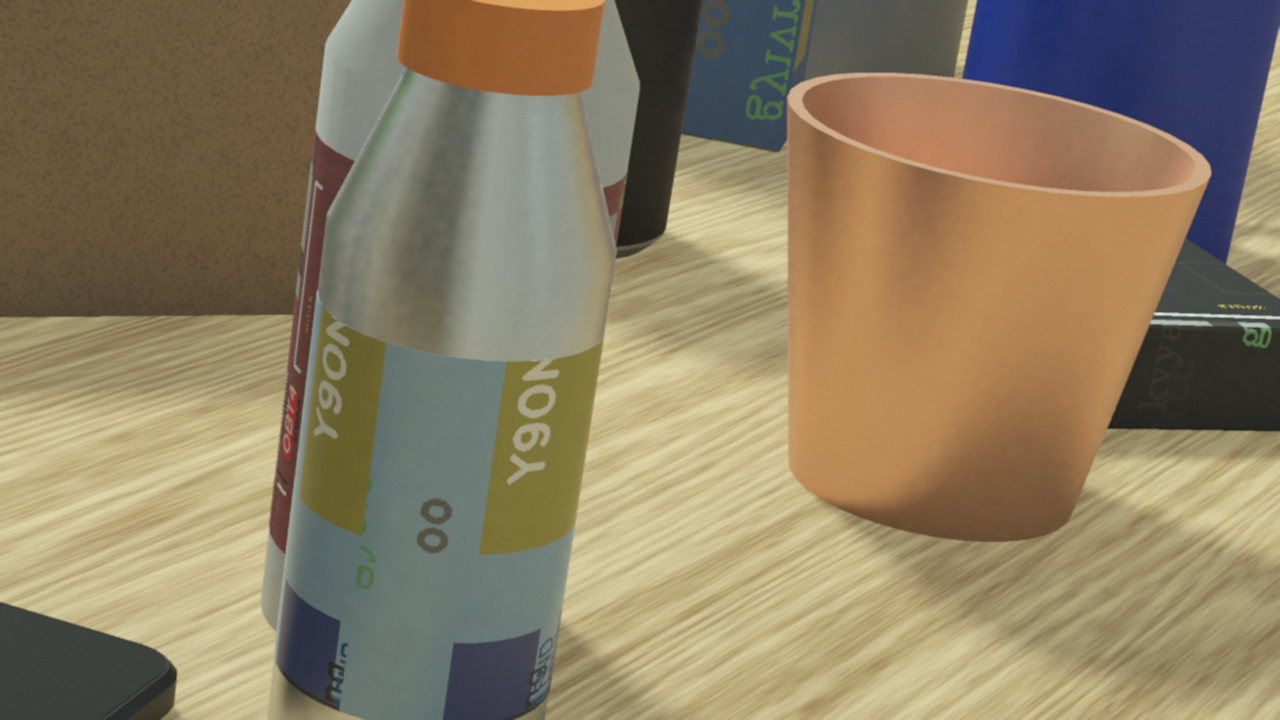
distance the cup seen at <968, 294> and the point at <755, 482>
Measure in cm. Number only.
6.9

Which one is more in the foreground, the cup seen at <968, 294> or the bottle seen at <451, 379>?
bottle

What is the distance between the camera and the point at <883, 16>, in cm? Number only.
97.0

Say whether the point at <969, 532> is located less than 100cm from the camera that shot this.
Yes

Distance of the point at <969, 532> relative to the bottle seen at <451, 379>, in cm? Number only.
19.7

what depth is the point at <476, 191> at
Measure in cm. Number only.
43.4

Can you tell me which is farther away, the point at <1147, 207> or the point at <635, 315>?
point at <635, 315>

Tell me the distance from the viewpoint to the point at <755, 482>. Measure in cm. Number only.
62.2

